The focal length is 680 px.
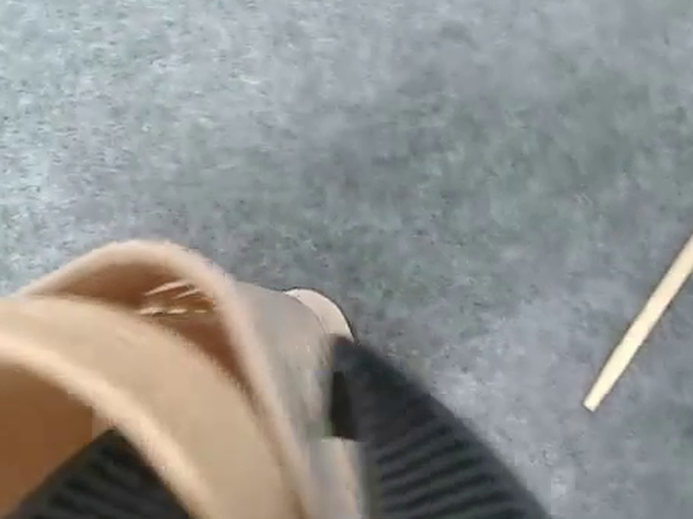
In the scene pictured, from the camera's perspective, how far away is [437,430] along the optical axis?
0.353ft

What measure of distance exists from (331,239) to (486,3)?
0.102 metres

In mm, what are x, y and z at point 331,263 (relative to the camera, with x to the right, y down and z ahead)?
(-5, 1, 242)

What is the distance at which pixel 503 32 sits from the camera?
0.804 feet

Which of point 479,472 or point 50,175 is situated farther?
point 50,175

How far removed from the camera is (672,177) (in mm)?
233

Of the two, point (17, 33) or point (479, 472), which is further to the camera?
point (17, 33)

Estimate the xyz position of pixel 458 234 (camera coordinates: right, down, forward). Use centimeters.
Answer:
(3.9, -0.9, 23.8)

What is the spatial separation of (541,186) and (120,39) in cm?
17.0

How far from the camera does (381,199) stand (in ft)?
0.794

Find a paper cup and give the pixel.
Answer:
[21, 371]

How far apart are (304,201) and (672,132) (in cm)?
12.8

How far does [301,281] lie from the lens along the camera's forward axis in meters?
0.243

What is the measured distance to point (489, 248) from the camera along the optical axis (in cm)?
23.6

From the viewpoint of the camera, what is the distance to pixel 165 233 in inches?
9.99

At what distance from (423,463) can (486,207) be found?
0.151 metres

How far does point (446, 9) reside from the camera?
0.819ft
